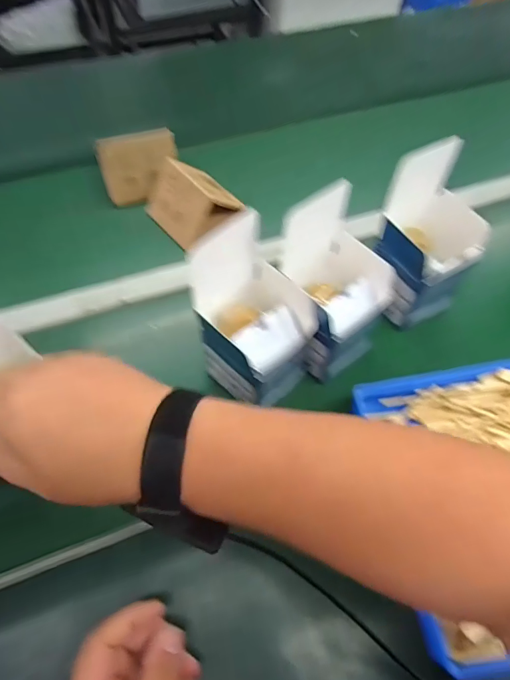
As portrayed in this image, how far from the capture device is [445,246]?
0.477 meters

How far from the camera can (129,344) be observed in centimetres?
56.0

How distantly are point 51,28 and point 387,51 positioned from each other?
68.71 inches

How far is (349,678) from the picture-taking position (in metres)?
0.347

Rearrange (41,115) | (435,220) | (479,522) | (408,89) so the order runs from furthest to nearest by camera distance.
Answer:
(41,115) > (408,89) > (435,220) > (479,522)

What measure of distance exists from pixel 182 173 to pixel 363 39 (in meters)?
0.668

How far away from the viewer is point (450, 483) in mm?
209

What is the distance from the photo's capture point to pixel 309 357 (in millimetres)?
445

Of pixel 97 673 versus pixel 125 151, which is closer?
pixel 97 673

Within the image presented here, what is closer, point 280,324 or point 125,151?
point 280,324

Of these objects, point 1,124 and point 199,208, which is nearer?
point 199,208

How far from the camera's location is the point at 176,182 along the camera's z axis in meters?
0.554

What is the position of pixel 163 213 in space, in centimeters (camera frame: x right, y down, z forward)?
(-12.5, -17.3, 57.5)

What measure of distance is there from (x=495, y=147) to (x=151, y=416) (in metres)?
1.211

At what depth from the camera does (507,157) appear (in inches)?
42.81

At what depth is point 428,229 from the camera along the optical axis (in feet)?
1.570

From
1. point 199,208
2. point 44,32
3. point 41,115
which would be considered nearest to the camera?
point 199,208

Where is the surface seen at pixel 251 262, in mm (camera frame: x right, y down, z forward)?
(-4, -76, 411)

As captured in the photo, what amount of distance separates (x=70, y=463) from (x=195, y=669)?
19.7cm

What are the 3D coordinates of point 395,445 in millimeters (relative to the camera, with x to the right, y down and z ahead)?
(74, 56, 222)

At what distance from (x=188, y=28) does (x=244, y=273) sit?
86.33 inches

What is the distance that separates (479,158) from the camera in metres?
1.111

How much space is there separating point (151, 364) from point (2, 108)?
918 millimetres
